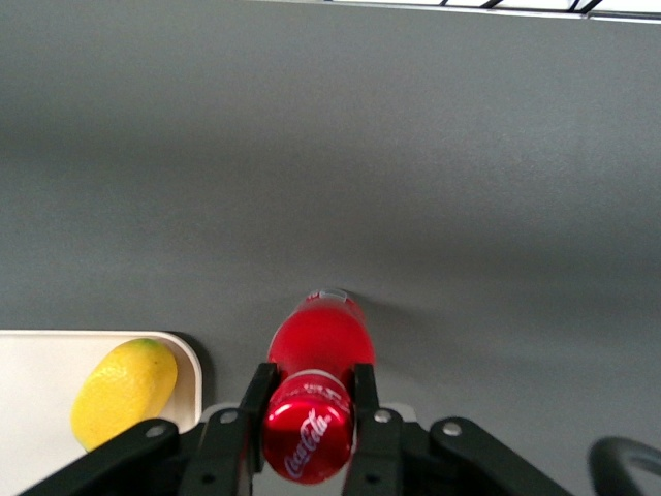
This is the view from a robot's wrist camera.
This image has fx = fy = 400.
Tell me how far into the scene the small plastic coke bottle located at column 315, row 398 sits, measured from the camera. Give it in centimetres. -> 11.3 cm
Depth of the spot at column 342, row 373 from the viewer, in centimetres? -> 14.1 cm
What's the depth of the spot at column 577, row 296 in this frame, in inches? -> 11.7 in
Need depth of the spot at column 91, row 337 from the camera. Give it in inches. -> 11.7 in
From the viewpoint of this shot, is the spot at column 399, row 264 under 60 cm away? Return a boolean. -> true
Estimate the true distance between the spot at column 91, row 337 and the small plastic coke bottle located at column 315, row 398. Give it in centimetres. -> 25.7 cm
